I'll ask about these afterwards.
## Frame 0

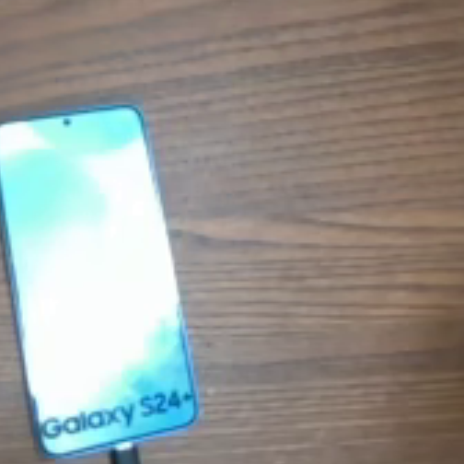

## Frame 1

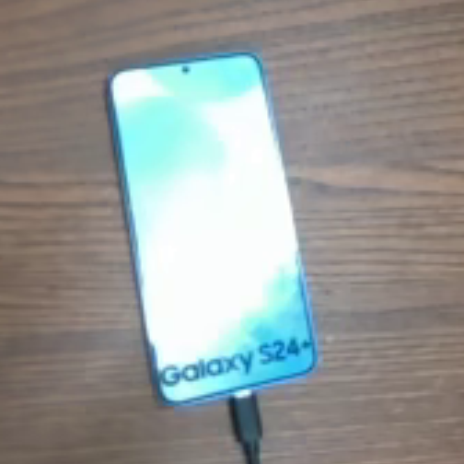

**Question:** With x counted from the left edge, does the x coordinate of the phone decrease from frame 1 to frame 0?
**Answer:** yes

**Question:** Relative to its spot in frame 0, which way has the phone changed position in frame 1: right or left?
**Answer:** right

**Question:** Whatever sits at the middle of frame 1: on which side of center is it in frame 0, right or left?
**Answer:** left

